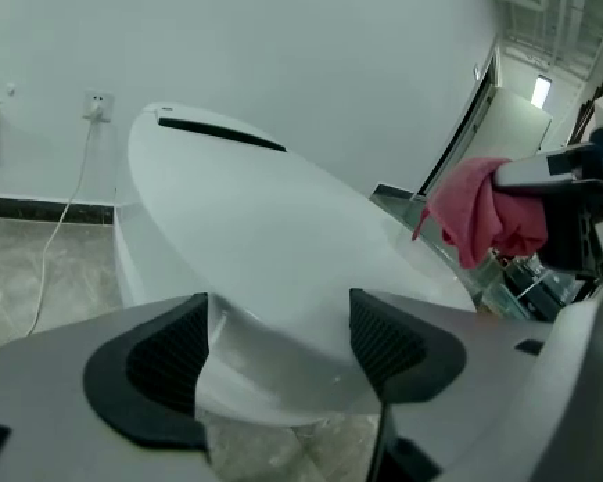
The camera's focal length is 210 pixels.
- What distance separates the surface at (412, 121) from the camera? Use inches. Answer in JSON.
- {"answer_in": 46.3}
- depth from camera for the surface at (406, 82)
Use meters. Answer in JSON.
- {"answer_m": 0.900}
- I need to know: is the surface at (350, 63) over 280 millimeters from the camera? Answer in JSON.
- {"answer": true}
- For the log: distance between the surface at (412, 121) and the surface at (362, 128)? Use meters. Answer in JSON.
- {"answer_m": 0.522}
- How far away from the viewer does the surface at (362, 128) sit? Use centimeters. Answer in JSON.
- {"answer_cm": 96.4}
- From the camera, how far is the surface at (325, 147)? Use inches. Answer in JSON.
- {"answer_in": 36.4}
